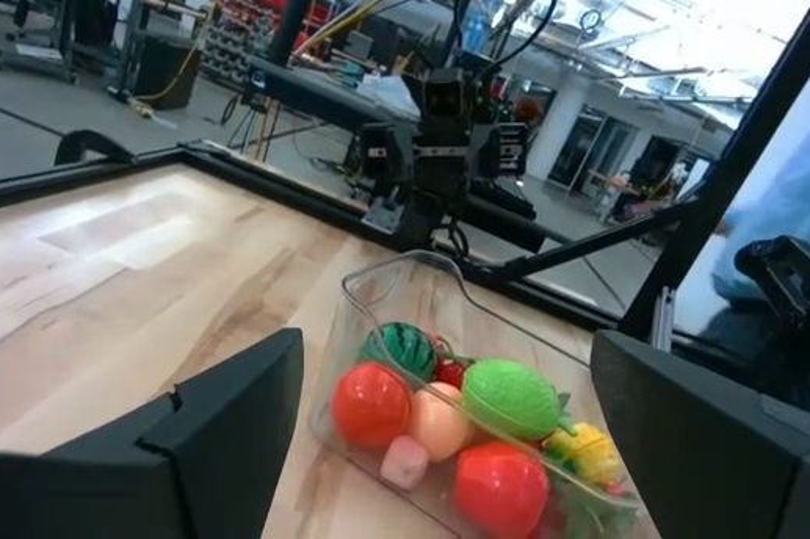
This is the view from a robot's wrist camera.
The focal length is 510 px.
Measured from the fingertips, the small watermelon at (408, 342) is 22.1 cm away.
